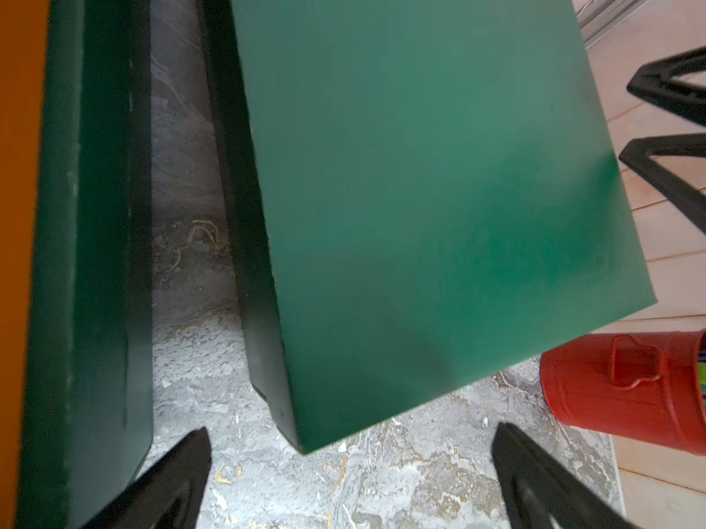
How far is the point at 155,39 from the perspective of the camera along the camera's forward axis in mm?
202

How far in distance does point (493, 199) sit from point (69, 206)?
15.2 centimetres

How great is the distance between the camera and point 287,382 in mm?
86

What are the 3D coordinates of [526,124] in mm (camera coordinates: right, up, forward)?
(95, 72, 164)

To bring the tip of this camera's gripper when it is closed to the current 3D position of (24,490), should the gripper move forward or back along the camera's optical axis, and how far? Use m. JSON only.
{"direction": "back", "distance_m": 0.037}

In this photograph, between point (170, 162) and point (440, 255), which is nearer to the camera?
point (440, 255)

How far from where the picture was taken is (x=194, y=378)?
0.582 ft

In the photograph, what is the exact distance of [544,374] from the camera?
304mm

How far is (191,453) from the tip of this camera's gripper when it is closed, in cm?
4.7

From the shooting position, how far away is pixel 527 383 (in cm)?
29.9

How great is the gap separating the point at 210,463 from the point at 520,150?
0.189 m

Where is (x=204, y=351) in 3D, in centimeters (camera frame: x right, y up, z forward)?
(-9.2, -5.1, 18.3)

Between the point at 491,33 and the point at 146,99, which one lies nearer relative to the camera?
the point at 491,33

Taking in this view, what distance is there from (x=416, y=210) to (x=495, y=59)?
107 mm

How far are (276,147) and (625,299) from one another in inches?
8.31

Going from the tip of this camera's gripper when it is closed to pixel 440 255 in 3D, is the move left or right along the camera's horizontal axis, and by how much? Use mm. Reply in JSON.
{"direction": "right", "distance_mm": 35}

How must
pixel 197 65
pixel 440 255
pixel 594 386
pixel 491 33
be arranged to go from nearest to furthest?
pixel 440 255 < pixel 491 33 < pixel 197 65 < pixel 594 386

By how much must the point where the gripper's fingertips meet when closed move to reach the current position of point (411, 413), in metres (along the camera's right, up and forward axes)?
(0.047, -0.060, 0.142)

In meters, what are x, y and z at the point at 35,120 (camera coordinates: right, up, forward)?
(-0.072, 0.031, 0.068)

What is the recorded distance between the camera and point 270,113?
100 millimetres

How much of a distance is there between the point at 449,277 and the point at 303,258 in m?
0.062

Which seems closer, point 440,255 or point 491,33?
point 440,255

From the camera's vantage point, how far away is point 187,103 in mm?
205

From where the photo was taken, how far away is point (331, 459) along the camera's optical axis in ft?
0.666

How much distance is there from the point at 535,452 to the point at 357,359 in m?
0.053

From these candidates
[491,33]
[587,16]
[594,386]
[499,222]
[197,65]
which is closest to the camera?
[499,222]

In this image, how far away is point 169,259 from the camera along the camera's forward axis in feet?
0.603
